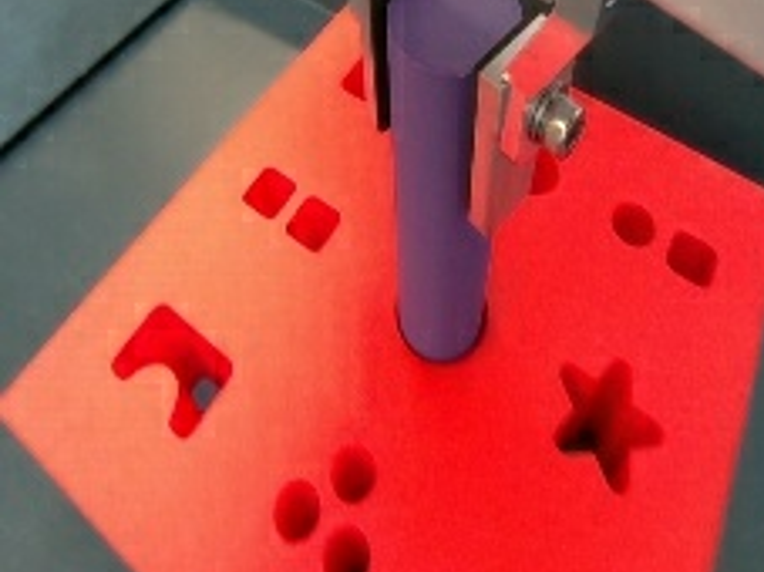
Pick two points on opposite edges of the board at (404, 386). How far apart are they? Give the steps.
True size ≈ 23.6 cm
Opposite edges: (103, 279), (725, 500)
Size in the image = √((725 - 103)² + (500 - 279)²) = 660 px
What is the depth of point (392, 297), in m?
0.205
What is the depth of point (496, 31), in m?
0.123
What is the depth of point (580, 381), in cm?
19.6
